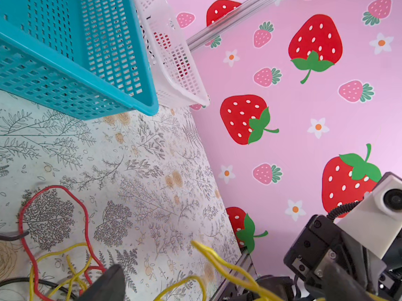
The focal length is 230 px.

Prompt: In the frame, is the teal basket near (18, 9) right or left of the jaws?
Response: left

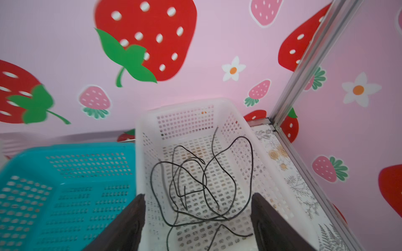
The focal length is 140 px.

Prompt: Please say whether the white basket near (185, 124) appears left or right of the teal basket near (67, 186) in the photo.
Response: right

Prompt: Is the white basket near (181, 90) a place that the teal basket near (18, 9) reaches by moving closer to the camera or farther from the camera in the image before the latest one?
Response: farther

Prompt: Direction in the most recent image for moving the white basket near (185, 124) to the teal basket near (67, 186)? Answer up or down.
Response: down

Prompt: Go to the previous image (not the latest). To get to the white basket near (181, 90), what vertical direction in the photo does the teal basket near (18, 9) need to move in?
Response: down

